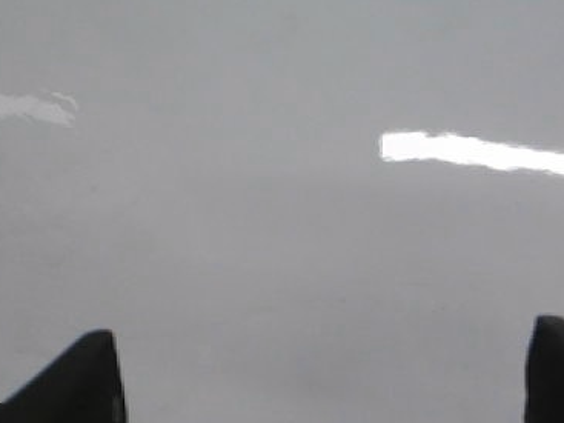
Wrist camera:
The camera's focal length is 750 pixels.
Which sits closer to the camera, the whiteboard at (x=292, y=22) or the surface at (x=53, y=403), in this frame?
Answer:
surface at (x=53, y=403)
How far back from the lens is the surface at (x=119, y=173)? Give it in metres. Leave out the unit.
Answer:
0.373
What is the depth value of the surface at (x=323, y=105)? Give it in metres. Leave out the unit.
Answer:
0.349
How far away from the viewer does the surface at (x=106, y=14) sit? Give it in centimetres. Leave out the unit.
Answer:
37.0
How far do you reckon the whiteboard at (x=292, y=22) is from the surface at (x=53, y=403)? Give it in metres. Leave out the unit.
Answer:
0.282
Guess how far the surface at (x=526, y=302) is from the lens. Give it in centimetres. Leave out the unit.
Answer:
33.3
